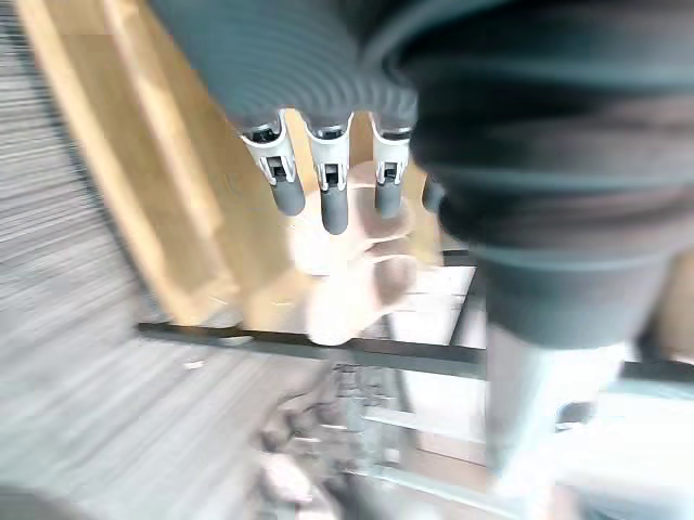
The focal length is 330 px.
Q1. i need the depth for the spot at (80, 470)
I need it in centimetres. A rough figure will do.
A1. Approximately 52 centimetres

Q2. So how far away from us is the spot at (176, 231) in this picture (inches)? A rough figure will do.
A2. Approximately 22 inches

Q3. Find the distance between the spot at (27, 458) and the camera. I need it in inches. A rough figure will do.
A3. Approximately 18 inches

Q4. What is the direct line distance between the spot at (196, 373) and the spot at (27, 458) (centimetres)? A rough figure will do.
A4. Approximately 28 centimetres

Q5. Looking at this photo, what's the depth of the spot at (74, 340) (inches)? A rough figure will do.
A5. Approximately 20 inches

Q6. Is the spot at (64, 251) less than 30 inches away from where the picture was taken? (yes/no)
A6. Yes

